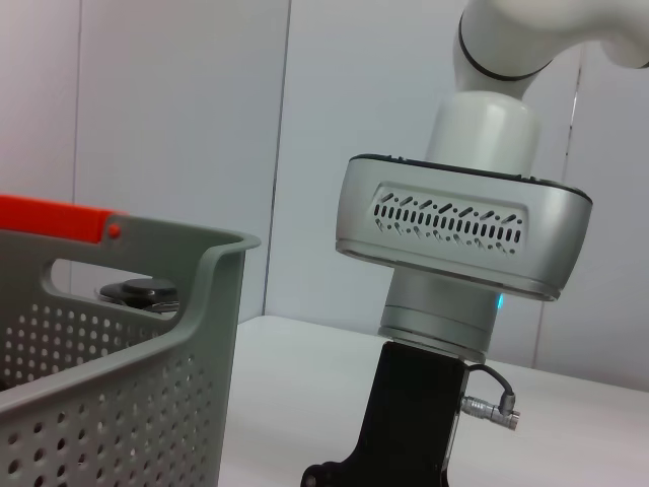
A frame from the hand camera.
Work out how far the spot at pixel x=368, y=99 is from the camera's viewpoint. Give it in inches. 32.8
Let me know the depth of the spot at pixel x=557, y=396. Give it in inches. 27.4
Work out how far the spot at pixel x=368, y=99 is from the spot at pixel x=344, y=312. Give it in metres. 0.299
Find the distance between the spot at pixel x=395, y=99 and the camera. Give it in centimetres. 82.2
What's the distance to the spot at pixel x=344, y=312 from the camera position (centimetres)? 88.3
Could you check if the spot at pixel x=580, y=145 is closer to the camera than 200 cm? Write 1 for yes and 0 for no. 1
